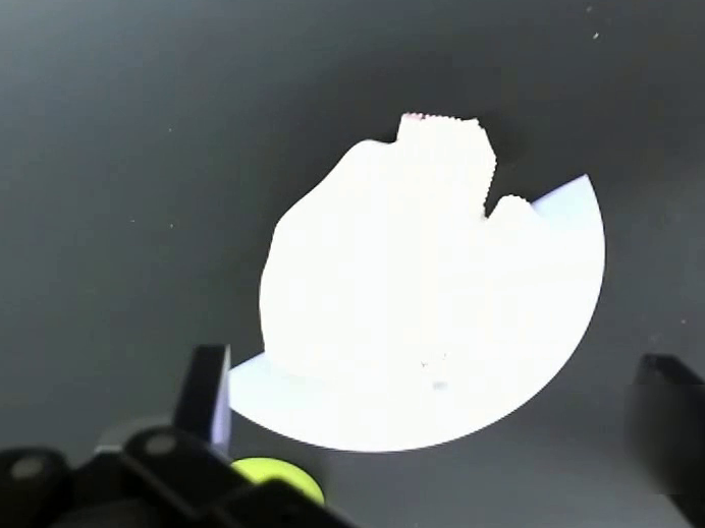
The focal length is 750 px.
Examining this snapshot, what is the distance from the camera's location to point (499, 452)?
49.9 cm

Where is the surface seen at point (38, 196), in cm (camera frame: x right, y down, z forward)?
(-18.0, -3.8, 41.6)

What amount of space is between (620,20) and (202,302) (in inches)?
10.61

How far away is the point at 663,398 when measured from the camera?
0.496 ft

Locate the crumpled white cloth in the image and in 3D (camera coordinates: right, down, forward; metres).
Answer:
(382, 257), at (0.016, -0.003, 0.427)

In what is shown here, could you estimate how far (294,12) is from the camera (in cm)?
36.6

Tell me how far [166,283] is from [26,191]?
9.5 centimetres

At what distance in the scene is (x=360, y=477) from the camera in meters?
0.515

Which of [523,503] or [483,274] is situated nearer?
[483,274]

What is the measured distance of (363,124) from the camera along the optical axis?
0.392m

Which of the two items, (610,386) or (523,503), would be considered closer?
(610,386)

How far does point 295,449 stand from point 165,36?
280mm

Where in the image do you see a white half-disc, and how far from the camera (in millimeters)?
(341, 425), 490 millimeters

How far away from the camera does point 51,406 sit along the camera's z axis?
0.492 m

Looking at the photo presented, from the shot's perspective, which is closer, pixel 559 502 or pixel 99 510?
pixel 99 510

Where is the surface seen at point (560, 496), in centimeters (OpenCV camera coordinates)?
(14.1, 16.0, 51.7)

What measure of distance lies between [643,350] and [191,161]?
0.286m

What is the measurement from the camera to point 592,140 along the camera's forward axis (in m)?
0.395

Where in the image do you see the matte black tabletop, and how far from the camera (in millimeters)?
[95,226], 424 millimeters

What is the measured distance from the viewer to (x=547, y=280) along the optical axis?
43.4cm
